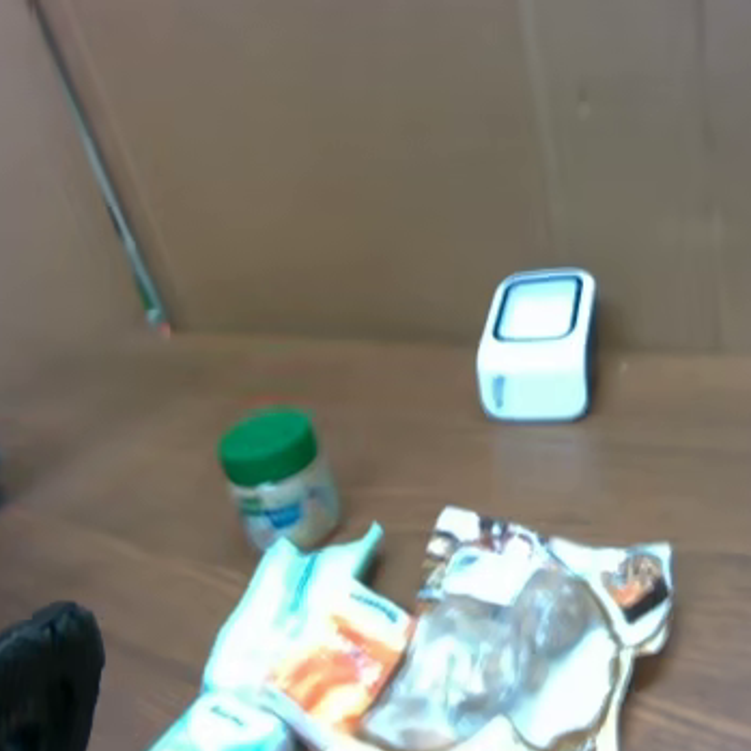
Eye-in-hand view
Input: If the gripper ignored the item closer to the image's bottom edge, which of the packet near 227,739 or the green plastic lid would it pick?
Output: the green plastic lid
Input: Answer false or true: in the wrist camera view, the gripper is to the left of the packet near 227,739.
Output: false
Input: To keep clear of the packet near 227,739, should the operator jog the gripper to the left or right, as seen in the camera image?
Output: right
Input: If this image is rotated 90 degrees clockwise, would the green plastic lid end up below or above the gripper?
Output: above
